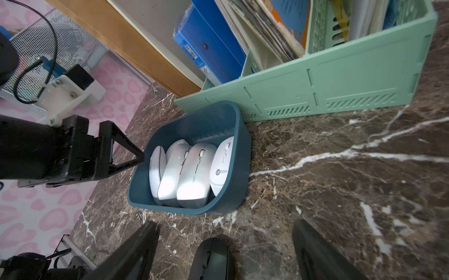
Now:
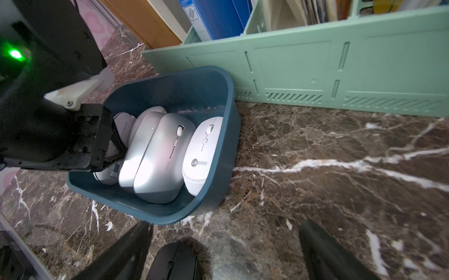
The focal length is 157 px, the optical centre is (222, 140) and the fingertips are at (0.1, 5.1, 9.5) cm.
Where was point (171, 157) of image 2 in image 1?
[197, 172]
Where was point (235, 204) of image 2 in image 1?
[254, 202]
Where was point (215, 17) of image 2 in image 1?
[223, 69]
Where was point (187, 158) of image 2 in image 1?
[212, 170]
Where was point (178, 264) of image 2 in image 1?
[214, 253]
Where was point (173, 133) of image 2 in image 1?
[197, 155]
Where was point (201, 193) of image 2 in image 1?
[221, 191]
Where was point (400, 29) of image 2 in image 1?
[337, 55]
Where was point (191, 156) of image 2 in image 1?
[215, 168]
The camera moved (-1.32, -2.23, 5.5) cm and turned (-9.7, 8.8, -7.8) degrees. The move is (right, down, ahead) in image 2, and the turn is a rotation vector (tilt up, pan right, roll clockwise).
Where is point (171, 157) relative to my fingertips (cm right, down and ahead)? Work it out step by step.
Match in image 1: (197, 172)
Lens distortion: small, but non-square pixels can throw off triangulation
Estimated depth: about 19.4 cm
Right of the camera = (x - centre x) * depth / focal length = (171 - 222) * 19.4 / 157 = -6.3 cm
Down from the camera = (y - centre y) * depth / focal length = (157 - 140) * 19.4 / 157 = 2.1 cm
From the fingertips = (right, down, depth) - fingertips = (-6.3, 2.1, 19.4) - (0.1, 5.1, 9.5) = (-6.4, -3.0, 9.9) cm
Between the fingers? no
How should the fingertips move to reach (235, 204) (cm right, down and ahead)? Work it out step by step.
Match in image 1: (254, 202)
Lens distortion: small
Without the rotation = (254, 202) rotated by (9.7, -8.8, 7.8) degrees = (222, 174)
Shift in y = 174 - 204 = -30 px
Pixels from centre = 174 - 140 = 34 px
Depth = (focal length * move down - pixels from centre * move ahead) / shift = (157 * (-2.23) - 34 * 5.5) / (-30) = (-350.11 - 187) / (-30) = -537.11 / (-30) = 17.9 cm
Right of the camera: about 1.4 cm
Down from the camera: about 6.8 cm
From the fingertips = (right, down, depth) - fingertips = (1.4, 6.8, 17.9) - (0.1, 5.1, 9.5) = (1.3, 1.7, 8.4) cm
Between the fingers? no
